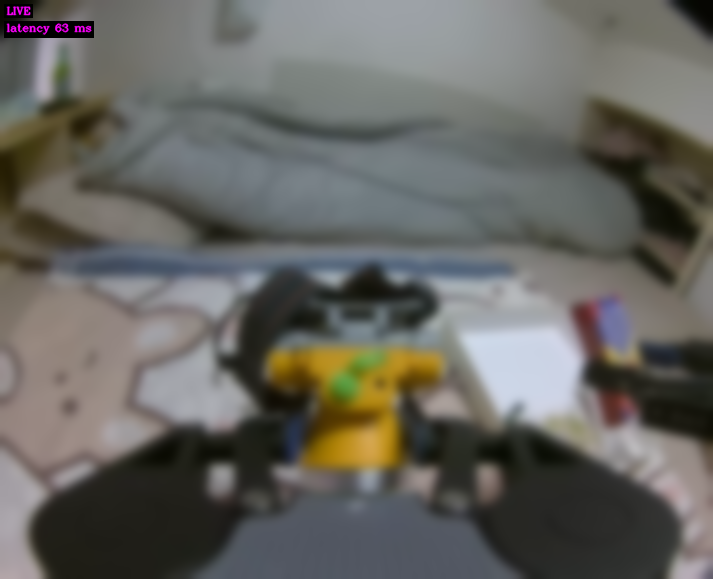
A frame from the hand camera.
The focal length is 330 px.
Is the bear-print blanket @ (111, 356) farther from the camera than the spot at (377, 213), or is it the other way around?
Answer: The spot at (377, 213)
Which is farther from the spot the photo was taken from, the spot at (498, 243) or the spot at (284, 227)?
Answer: The spot at (498, 243)
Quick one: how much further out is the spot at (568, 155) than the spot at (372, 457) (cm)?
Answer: ~92.7cm
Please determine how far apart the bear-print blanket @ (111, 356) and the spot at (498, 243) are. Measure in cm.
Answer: ~90.7cm
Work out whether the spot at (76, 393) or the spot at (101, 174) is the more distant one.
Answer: The spot at (101, 174)
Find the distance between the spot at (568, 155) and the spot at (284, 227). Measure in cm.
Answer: ~120.8cm
